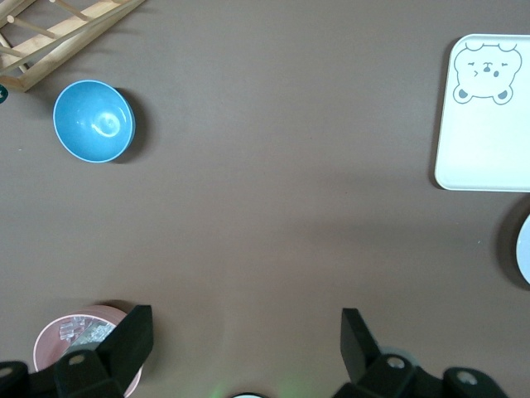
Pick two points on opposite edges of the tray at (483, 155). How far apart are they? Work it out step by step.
True span ~ 26.9 cm
Edge pixels: (482, 35), (482, 190)
Apparent span = 190 - 35 = 155 px
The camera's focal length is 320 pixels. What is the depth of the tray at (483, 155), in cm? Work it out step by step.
Depth = focal length * true span / apparent span = 320 * 26.9 / 155 = 55.5 cm
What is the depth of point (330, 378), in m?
0.681
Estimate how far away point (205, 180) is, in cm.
60.3
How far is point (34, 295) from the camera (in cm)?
65.5
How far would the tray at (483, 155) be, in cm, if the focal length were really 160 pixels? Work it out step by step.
Depth = focal length * true span / apparent span = 160 * 26.9 / 155 = 27.8 cm
